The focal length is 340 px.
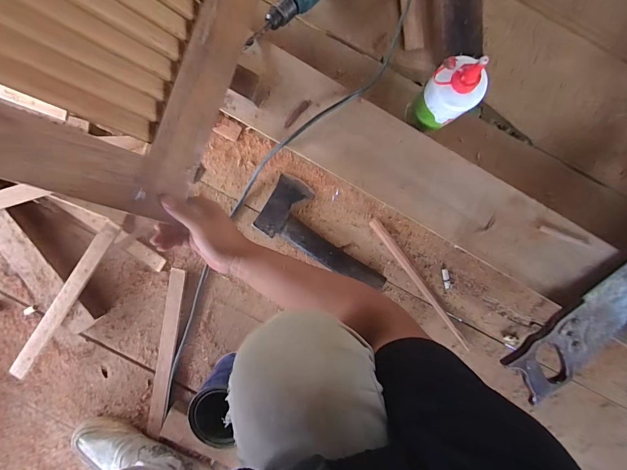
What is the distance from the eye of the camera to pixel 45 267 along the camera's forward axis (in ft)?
2.035

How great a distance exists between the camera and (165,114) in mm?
402

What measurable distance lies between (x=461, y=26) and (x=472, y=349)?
0.577 meters

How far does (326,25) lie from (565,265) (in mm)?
564

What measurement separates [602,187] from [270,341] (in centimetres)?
62.3

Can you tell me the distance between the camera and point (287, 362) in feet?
0.925

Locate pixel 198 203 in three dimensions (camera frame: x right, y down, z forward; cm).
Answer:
(-15.4, -4.2, 45.1)

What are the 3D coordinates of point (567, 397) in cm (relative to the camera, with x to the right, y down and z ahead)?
(49.8, 31.8, 66.0)

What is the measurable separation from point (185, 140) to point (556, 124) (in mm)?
622

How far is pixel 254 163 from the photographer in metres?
0.623

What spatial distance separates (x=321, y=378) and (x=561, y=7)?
2.325ft

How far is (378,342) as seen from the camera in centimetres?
39.4

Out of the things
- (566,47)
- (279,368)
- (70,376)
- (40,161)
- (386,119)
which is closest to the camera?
(279,368)

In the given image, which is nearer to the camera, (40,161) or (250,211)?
(40,161)

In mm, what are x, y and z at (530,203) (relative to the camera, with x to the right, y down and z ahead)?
(332, -49, 516)

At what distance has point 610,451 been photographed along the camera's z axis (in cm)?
67.2

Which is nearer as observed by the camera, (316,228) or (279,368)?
(279,368)

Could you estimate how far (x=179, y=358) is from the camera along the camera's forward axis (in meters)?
0.669

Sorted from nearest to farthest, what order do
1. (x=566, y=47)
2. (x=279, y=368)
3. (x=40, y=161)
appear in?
(x=279, y=368) < (x=40, y=161) < (x=566, y=47)

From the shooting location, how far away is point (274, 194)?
2.014 feet

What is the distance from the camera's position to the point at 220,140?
2.022 feet

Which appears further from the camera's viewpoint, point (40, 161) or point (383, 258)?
point (383, 258)

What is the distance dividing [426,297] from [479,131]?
31.3 centimetres
